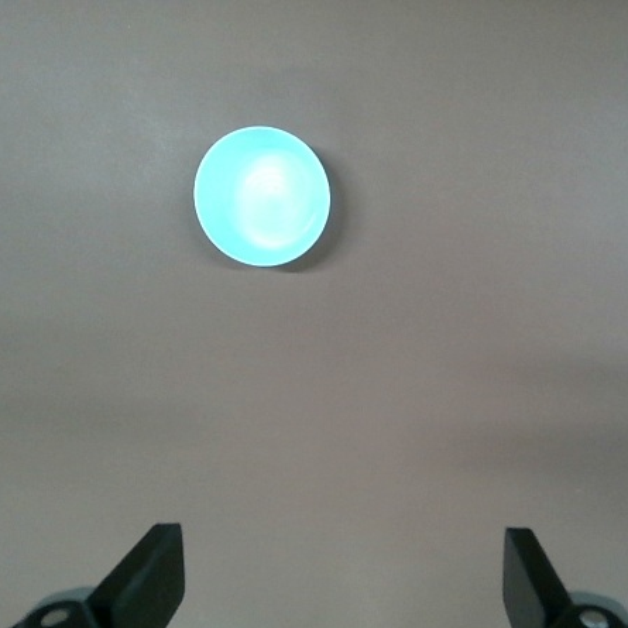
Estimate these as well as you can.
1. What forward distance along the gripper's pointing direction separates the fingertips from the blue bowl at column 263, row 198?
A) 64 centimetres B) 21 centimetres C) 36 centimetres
C
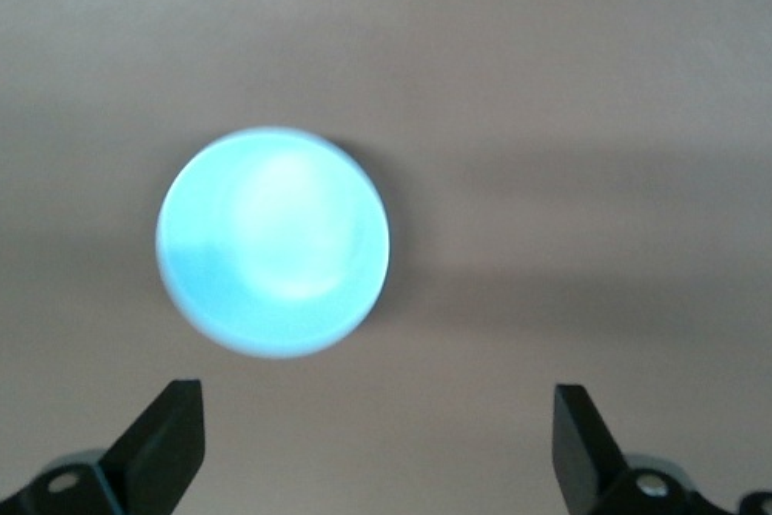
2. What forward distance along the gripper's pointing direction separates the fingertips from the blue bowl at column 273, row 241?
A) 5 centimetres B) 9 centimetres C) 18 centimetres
C
